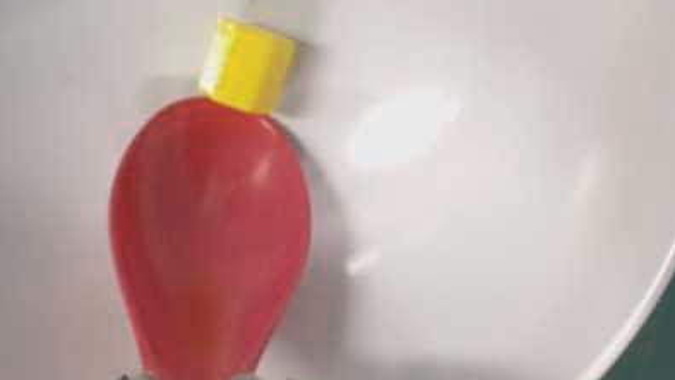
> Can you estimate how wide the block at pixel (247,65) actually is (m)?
approx. 0.016 metres
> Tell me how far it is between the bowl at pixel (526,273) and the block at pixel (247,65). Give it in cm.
approx. 6.2 centimetres
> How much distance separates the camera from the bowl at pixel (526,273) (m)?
approx. 0.193 metres
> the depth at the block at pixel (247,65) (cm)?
approx. 20.1 centimetres
